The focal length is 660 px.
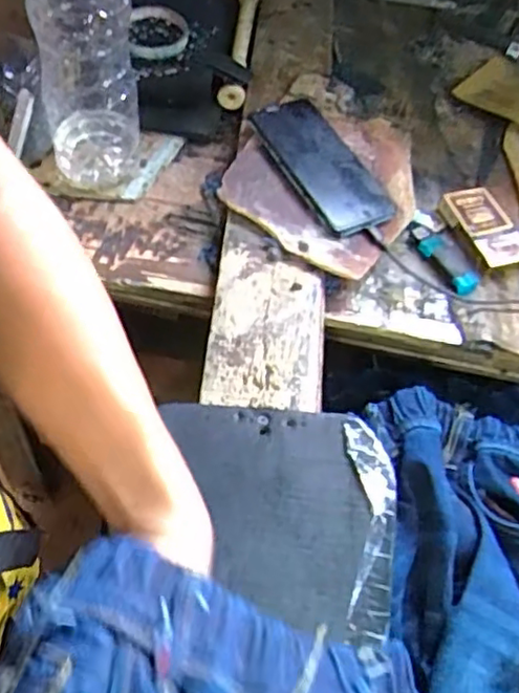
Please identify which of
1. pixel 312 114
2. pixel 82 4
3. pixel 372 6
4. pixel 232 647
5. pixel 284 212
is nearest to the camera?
pixel 232 647

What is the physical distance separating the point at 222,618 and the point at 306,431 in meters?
0.182

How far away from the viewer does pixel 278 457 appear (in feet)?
1.625

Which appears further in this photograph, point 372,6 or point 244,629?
point 372,6

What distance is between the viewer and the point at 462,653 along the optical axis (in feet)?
1.641

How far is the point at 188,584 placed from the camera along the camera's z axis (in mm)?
345

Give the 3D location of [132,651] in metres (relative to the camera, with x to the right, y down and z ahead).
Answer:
(-0.059, 0.141, 0.315)

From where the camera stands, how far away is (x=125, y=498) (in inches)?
14.83

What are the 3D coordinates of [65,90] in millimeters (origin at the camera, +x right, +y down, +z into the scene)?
(-180, -237, 594)

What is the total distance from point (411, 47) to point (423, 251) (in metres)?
0.340

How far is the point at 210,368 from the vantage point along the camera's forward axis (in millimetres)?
537

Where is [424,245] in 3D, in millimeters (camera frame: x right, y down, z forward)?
(159, -99, 647)

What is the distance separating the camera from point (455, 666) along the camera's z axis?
50.1 cm

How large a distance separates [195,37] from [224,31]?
0.050m

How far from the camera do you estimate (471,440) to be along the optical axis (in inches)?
23.88

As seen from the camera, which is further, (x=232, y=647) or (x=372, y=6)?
(x=372, y=6)

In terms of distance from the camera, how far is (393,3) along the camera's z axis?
89.7 cm

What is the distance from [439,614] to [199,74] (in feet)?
1.844

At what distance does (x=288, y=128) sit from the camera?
65.9cm

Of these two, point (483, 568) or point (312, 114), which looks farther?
point (312, 114)

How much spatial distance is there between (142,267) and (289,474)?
0.796 feet

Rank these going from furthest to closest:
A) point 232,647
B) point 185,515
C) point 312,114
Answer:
point 312,114 > point 185,515 > point 232,647

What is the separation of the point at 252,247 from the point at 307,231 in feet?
0.176
